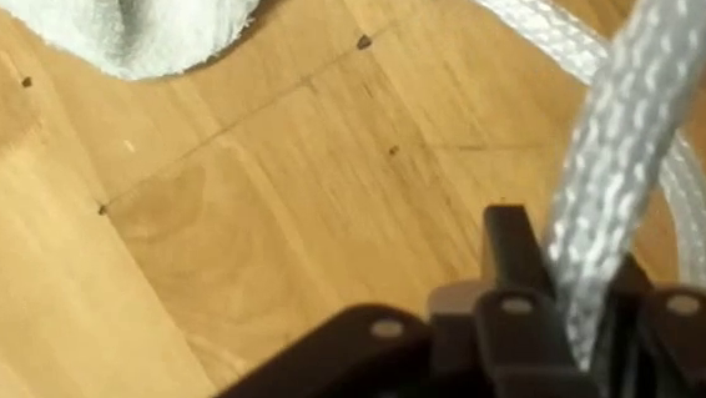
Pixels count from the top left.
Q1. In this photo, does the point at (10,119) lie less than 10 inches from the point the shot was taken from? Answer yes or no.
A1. no

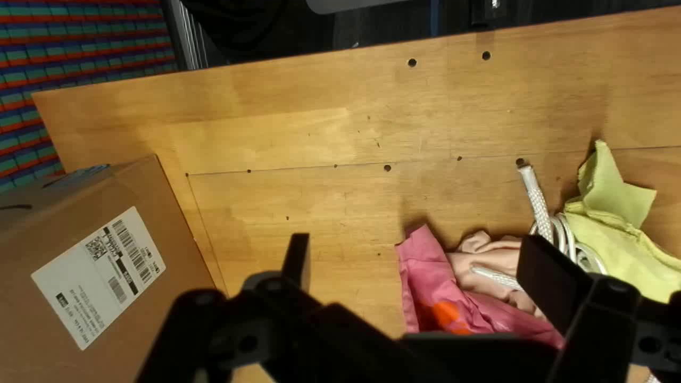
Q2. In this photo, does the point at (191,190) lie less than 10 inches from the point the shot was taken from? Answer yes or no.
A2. no

